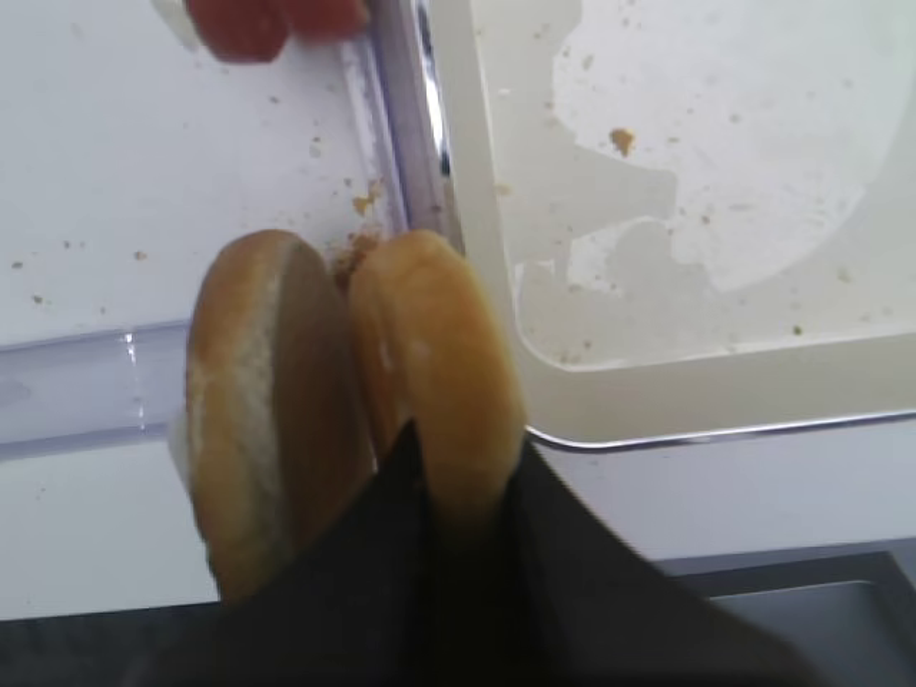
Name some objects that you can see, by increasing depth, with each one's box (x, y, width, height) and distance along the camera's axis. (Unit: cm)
1. red tomato: [186, 0, 103, 63]; 12.1 cm
2. cream plastic tray: [429, 0, 487, 448]; 17.7 cm
3. clear plastic tray: [0, 0, 408, 458]; 18.0 cm

